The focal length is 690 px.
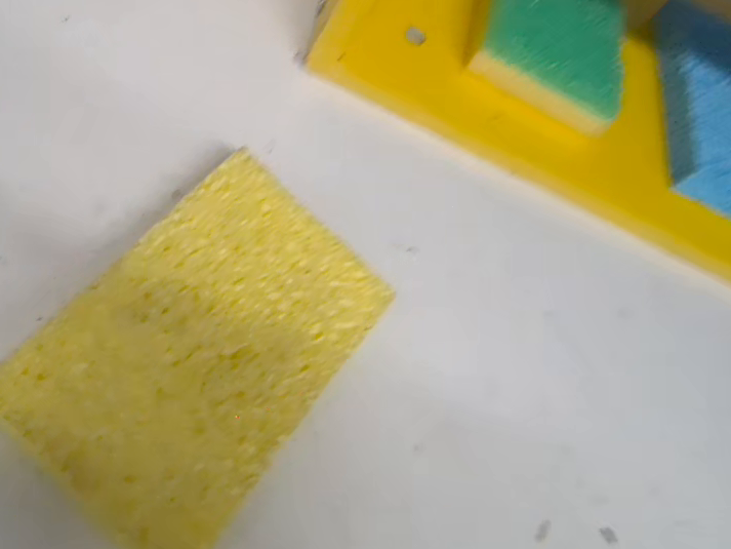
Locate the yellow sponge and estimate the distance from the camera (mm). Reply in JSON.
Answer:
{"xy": [184, 360], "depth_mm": 204}

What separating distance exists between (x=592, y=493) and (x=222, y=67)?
0.687 ft

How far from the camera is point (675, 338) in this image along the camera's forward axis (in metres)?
0.332

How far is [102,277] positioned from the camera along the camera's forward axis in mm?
201

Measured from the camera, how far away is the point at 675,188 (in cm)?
35.5

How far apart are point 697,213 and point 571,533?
0.167 m

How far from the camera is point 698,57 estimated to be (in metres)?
0.387

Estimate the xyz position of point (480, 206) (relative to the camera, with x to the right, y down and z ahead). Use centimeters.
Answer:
(4.6, -2.8, 31.3)

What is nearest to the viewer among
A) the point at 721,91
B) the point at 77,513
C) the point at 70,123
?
the point at 77,513

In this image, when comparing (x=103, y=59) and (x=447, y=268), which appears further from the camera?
(x=447, y=268)

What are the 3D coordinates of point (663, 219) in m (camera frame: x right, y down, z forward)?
(0.132, -0.024, 0.346)

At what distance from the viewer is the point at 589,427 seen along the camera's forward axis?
28.9 cm

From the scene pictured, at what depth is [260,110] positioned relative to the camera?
0.278m

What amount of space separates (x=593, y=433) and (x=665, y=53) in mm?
209

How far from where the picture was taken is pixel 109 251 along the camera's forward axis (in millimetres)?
223

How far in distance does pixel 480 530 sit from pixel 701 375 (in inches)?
5.46

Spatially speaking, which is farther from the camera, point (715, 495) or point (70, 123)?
point (715, 495)

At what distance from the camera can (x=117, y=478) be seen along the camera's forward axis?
18.2 centimetres
